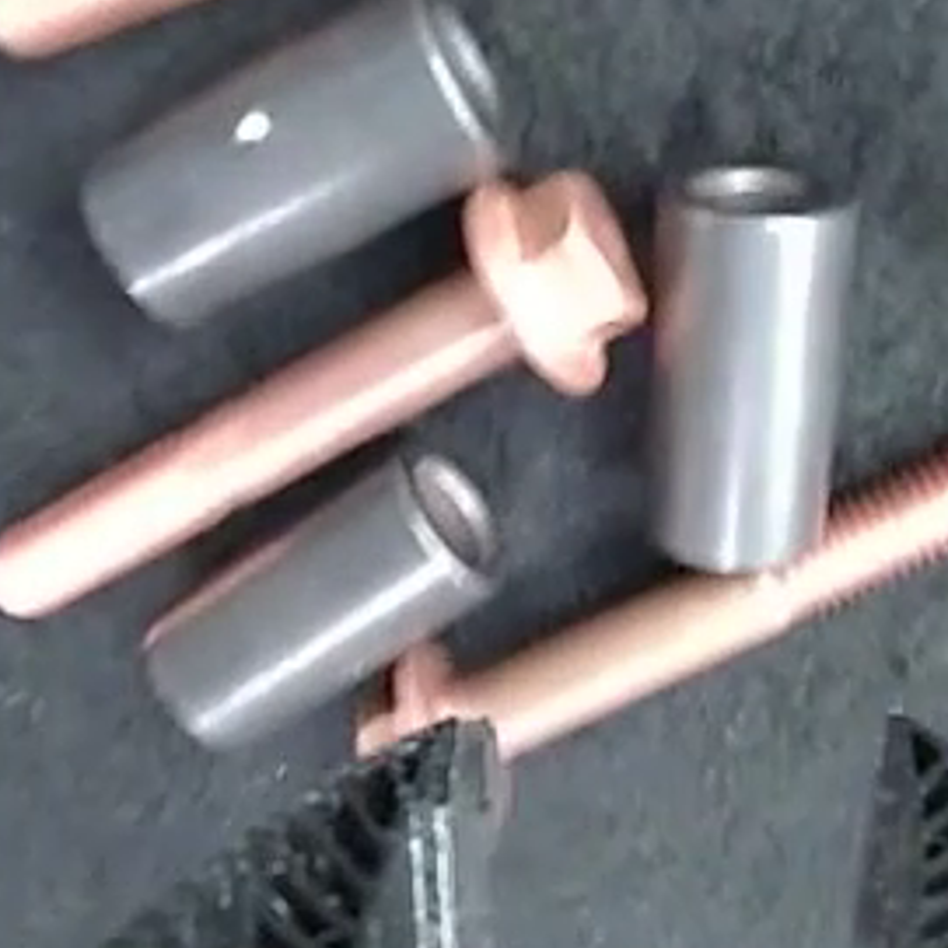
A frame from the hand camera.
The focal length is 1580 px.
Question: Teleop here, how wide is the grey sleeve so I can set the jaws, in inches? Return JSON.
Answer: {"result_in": 0.7}

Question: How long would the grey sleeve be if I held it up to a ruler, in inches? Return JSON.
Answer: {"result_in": 1.6}

